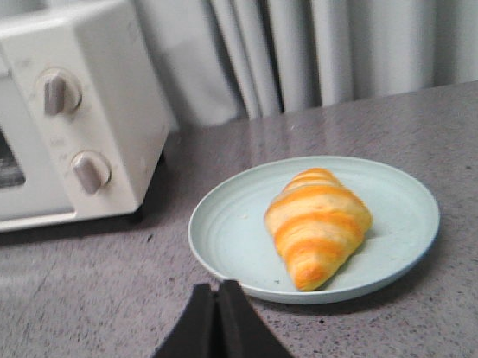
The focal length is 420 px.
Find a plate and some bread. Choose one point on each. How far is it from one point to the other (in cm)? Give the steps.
Plate: at (230, 239), depth ≈ 37.8 cm
Bread: at (318, 222), depth ≈ 31.3 cm
Gap across the image ≈ 6.6 cm
Depth gap = 37.8 - 31.3 = 6.5 cm
Total distance = √(gap across the image² + depth gap²) = √(6.6² + 6.5²) = 9.3 cm
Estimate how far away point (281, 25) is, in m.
0.599
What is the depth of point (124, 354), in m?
0.292
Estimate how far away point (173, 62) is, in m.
0.652
